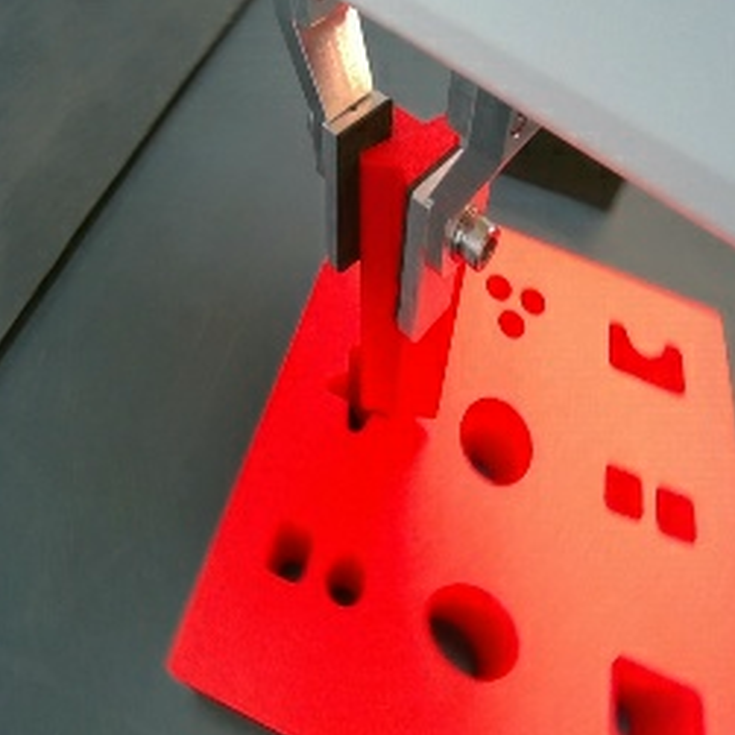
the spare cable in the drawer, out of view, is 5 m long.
> Which of the spot at 300,443 and the spot at 106,347 is at the greater distance from the camera?
the spot at 106,347
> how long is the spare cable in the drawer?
it's 5 m long
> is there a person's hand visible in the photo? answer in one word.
no
> Need the closer of the spot at 209,136 and the spot at 390,590 to the camera.
the spot at 390,590
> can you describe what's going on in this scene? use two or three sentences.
a metal gripper is holding a red piece upright over a flat red board with holes of various shapes cut into it. the board rests on a dark grey surface, and part of a light-coloured body shows at the top right.
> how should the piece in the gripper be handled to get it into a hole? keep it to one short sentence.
hold it upright, line it up with the matching hole and lower it gently.
> Work out how far the red block at 575,551 is from the camera's viewpoint. No need to be exact.
about 205 mm
> I'd like the distance from the camera to the spot at 660,628. No need to be exact.
about 195 mm
